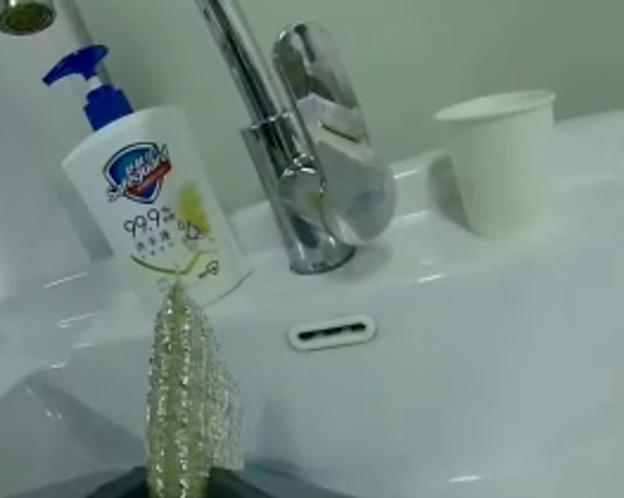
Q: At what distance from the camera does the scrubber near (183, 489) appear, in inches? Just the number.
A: 3.2
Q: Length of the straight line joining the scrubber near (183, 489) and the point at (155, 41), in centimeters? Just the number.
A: 47.8
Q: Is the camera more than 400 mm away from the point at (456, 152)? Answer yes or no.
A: no
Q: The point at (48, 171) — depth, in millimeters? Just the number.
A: 315
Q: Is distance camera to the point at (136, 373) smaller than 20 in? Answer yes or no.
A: yes
